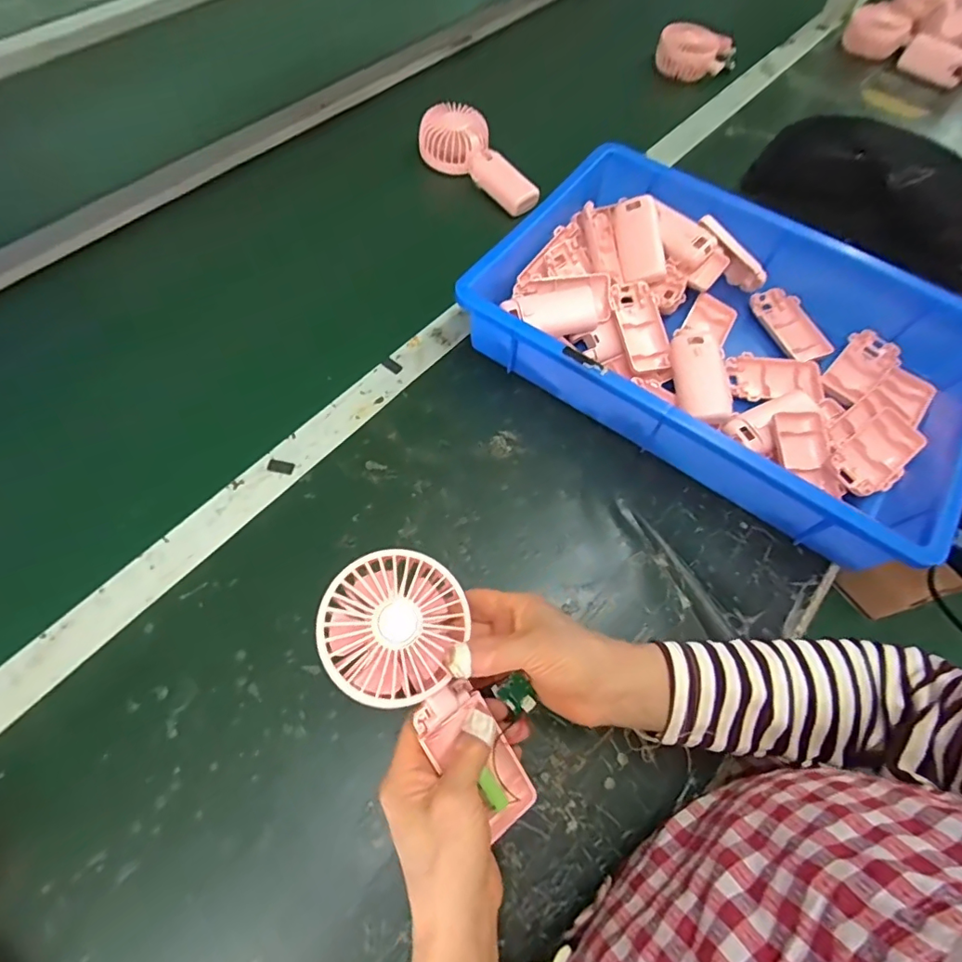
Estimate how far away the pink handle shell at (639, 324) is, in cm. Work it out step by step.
Opposite edges: (629, 283), (658, 379)
Real size ≈ 10.1 cm
Size in the image = √((658 - 629)² + (379 - 283)²) = 100 px
Focal length ≈ 520 px
Depth = focal length × real size / size in the image = 520 × 10.1 / 100 = 52.5 cm
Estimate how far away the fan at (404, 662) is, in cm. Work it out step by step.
Opposite edges: (325, 590), (535, 802)
Real size ≈ 18.1 cm
Size in the image = √((535 - 325)² + (802 - 590)²) = 298 px
Depth = focal length × real size / size in the image = 520 × 18.1 / 298 = 31.6 cm
